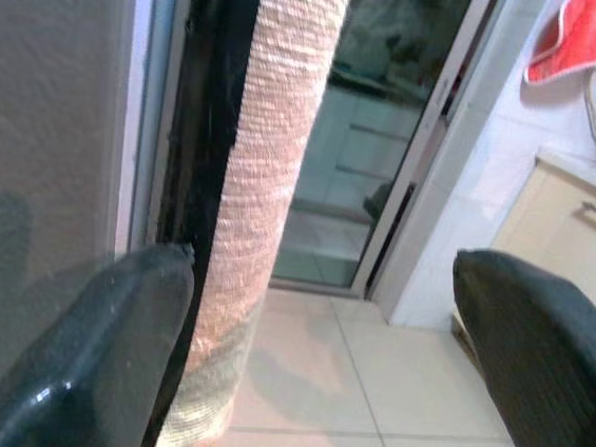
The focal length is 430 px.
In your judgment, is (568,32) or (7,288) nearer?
(7,288)

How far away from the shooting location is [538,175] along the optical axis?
117.8 centimetres

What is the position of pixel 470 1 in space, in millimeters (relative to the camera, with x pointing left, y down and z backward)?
(-449, -577, -1119)

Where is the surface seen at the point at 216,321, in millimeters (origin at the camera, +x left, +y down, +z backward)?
(24, 29, -128)

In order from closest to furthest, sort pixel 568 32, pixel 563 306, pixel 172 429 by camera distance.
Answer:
pixel 563 306, pixel 172 429, pixel 568 32

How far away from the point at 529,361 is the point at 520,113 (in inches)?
48.58

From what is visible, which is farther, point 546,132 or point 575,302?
point 546,132

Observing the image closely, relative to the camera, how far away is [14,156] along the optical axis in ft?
0.333

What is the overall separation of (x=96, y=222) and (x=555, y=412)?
115mm

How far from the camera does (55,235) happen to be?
0.117 metres

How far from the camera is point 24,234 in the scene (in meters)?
0.112

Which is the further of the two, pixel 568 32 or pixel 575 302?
pixel 568 32

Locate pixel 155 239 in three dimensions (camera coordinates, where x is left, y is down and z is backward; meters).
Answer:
(0.040, 0.005, -0.121)

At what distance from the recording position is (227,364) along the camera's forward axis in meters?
0.140

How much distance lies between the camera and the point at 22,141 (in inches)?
3.96

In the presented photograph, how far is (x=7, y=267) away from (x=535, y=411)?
4.97 inches

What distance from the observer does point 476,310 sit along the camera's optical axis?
92mm

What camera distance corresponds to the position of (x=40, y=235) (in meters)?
0.115

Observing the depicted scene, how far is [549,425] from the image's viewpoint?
69mm

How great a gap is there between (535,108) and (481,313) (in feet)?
4.071

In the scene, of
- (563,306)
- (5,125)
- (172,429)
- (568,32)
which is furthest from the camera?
(568,32)

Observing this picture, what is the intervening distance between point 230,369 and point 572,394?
104mm

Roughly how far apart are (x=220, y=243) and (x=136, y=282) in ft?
0.142
